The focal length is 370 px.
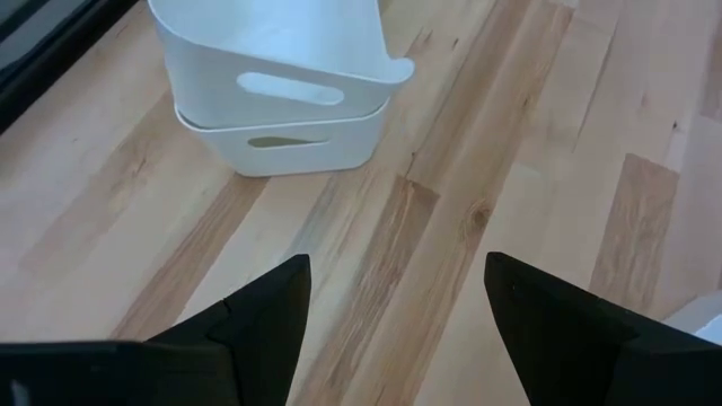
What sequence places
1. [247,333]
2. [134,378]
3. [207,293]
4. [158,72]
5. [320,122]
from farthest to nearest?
[158,72] > [207,293] > [320,122] > [247,333] > [134,378]

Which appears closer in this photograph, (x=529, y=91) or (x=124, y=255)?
(x=124, y=255)

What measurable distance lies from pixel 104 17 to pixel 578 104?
0.466m

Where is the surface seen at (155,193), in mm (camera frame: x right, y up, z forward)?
(-170, 11, 296)

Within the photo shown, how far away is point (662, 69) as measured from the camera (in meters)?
0.359

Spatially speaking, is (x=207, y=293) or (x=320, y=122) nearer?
(x=320, y=122)

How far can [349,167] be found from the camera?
304 mm

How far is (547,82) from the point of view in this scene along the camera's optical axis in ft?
1.143

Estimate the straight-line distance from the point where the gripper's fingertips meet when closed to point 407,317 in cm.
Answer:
17.1

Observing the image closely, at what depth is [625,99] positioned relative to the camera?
1.131ft

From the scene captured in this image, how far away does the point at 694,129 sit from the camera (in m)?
0.335

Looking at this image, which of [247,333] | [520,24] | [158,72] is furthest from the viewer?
[520,24]

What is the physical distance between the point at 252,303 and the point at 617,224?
0.323 meters

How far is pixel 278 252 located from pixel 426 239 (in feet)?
0.382

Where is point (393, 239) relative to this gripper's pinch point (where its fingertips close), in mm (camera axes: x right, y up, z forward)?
(13, -6, 179)

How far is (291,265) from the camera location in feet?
0.317

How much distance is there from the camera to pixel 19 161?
0.303 metres

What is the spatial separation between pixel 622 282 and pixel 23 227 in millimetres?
470

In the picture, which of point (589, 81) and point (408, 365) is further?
point (589, 81)

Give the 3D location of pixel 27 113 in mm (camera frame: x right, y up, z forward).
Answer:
(-297, 83, 319)

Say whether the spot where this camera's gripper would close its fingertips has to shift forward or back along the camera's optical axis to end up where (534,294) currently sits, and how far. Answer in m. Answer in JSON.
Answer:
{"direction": "back", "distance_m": 0.031}

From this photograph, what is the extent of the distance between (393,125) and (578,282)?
19.7cm

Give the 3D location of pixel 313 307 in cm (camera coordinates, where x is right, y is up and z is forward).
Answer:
(-3.8, -7.3, 26.8)

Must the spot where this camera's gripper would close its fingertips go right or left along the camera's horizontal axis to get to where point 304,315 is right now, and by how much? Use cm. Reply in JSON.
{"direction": "left", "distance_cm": 2.6}

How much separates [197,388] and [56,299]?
0.979 ft

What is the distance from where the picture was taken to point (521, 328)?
0.085 metres

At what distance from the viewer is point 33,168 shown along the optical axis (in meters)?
0.301
